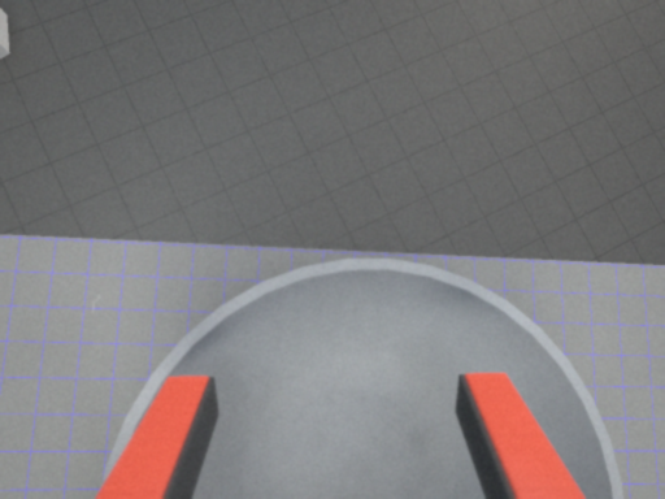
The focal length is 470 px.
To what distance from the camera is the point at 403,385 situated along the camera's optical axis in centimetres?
15.9

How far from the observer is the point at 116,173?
164 mm

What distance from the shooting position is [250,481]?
0.149 metres

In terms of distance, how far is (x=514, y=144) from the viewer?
0.183 meters

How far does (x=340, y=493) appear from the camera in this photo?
153 millimetres

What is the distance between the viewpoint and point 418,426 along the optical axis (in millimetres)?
159

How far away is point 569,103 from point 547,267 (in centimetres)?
6.9

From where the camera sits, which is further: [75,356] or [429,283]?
[75,356]

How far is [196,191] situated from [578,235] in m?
0.146

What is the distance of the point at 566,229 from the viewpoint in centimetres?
18.1

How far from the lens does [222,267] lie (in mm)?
163

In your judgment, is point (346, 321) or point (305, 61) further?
point (305, 61)

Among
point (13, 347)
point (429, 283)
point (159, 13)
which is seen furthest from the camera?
point (159, 13)

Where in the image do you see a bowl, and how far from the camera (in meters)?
(369, 386), 0.159 meters

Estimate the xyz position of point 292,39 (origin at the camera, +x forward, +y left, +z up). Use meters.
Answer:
(0.179, 0.015, 0.081)

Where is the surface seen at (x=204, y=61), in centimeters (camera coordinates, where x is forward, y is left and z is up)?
(17.3, 4.8, 7.0)

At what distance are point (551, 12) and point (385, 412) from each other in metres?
0.174

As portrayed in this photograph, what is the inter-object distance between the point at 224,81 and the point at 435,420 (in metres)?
0.143
